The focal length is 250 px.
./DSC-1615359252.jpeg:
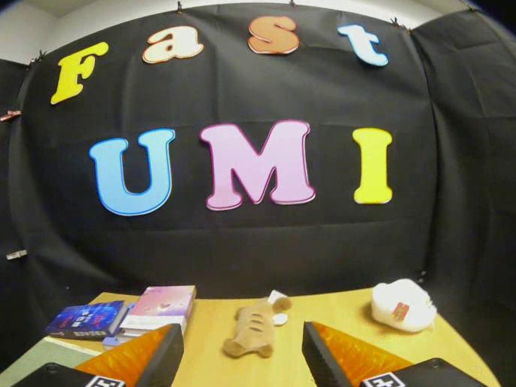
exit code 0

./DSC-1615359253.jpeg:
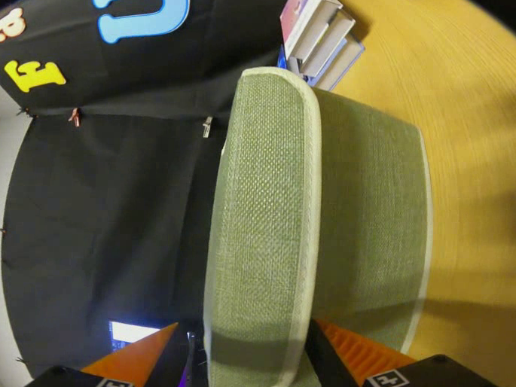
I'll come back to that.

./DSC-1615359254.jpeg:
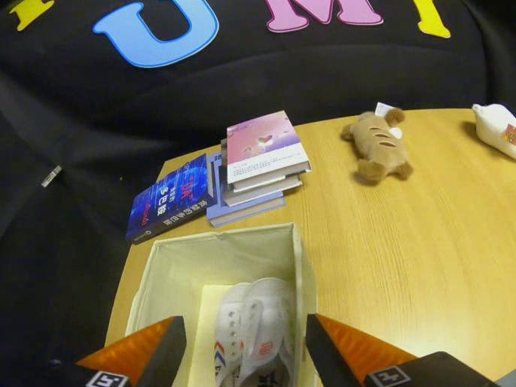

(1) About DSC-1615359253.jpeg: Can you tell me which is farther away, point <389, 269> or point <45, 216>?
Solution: Point <45, 216>
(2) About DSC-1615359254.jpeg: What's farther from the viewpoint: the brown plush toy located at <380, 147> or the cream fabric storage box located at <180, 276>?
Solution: The brown plush toy
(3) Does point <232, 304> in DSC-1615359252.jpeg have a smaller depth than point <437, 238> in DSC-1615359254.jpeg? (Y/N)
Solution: N
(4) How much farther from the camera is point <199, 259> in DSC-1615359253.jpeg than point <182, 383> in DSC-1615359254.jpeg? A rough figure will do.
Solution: 0.73 m
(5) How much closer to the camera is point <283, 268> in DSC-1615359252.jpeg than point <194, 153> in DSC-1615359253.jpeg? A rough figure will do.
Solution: 0.24 m
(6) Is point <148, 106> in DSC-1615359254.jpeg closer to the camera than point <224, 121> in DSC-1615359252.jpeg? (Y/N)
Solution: Y
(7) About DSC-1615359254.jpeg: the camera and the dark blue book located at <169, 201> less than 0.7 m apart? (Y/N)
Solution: Y
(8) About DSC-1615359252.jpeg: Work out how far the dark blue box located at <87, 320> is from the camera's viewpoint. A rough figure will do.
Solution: 0.47 m
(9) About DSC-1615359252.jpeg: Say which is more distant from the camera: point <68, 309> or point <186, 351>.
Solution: Point <68, 309>
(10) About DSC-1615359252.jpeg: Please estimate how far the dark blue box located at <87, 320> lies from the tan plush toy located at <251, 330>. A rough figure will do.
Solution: 0.46 m
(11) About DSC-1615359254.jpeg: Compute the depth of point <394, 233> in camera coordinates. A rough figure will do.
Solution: 0.37 m
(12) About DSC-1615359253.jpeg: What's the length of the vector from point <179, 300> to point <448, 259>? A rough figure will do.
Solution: 1.04 m
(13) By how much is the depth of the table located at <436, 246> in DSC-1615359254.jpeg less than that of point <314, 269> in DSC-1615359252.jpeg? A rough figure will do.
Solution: 0.49 m
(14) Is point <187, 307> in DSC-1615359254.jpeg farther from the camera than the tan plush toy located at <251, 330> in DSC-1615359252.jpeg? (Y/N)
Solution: N
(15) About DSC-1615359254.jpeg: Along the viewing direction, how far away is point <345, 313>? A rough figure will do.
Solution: 0.30 m
